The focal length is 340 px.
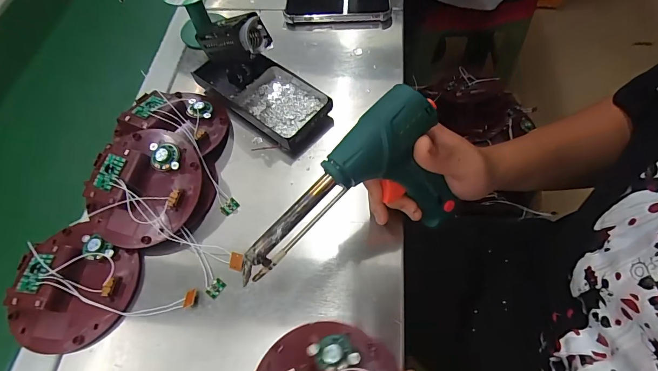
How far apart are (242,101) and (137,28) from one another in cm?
40.4

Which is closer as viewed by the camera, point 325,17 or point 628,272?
point 628,272

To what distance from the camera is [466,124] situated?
0.778 meters

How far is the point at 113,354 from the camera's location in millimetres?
299

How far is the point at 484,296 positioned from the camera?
15.49 inches

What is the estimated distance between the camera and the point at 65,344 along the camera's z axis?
30.1cm

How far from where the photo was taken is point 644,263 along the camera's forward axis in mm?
203

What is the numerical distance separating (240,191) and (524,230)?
391 millimetres

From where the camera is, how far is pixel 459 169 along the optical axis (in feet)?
0.865

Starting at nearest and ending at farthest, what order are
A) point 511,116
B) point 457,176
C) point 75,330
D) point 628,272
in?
point 628,272
point 457,176
point 75,330
point 511,116

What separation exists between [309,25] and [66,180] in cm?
61.5

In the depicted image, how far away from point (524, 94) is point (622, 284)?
193.5 cm

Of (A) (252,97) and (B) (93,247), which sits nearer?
(B) (93,247)

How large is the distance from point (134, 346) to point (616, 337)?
37.2 cm

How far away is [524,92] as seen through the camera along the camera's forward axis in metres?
1.870

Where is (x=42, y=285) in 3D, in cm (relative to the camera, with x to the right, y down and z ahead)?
(-26.1, 9.1, 31.1)

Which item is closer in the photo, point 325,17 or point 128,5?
point 325,17

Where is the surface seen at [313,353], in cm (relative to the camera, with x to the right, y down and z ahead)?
(-1.2, 13.6, 27.6)

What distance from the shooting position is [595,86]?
1.872 m

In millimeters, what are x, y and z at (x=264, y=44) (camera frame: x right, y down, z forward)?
(-63, -139, 335)

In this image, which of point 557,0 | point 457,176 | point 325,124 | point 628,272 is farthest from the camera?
point 557,0

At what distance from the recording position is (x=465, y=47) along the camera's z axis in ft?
3.661

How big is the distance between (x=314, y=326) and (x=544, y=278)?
0.837 ft
